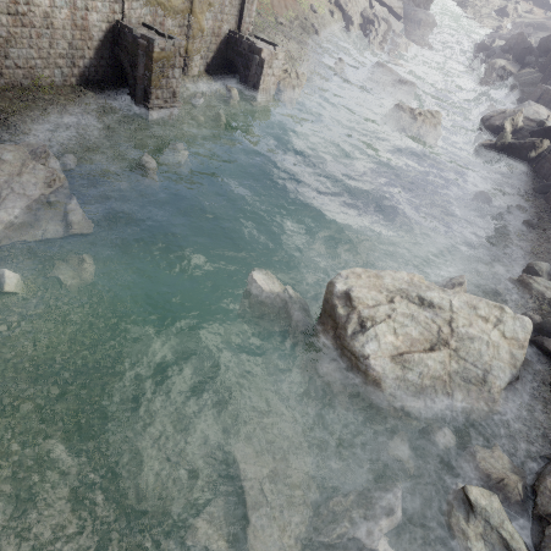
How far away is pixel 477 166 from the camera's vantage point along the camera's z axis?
30.0 meters

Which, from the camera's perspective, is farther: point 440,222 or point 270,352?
point 440,222

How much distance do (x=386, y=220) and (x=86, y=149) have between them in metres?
16.0

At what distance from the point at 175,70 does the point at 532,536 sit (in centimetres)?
2400

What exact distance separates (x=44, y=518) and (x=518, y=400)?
542 inches

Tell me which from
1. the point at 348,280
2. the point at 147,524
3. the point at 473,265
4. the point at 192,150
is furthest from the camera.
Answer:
the point at 192,150

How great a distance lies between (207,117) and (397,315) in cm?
1844

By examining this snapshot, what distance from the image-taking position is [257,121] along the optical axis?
26.9 m

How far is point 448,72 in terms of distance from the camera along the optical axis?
5922cm

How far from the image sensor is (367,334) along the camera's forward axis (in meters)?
11.7

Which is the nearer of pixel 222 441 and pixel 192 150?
pixel 222 441

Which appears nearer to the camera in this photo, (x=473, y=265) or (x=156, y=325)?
(x=156, y=325)

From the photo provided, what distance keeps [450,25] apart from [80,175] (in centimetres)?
8996

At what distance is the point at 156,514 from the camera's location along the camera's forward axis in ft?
28.4

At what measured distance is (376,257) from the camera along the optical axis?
19.8 metres

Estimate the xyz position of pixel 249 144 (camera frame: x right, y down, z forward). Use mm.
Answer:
(-1682, -7846, 24616)

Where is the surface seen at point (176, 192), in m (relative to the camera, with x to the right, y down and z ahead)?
(-4.75, -3.86, 18.61)

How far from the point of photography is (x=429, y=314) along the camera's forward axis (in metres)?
12.3

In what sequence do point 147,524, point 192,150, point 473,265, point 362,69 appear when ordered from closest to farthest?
point 147,524 → point 473,265 → point 192,150 → point 362,69

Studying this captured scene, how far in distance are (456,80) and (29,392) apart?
6287 centimetres

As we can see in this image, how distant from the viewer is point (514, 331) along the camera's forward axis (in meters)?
13.1

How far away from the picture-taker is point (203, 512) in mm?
8863

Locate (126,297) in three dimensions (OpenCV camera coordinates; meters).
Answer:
(-5.20, 0.79, 13.15)
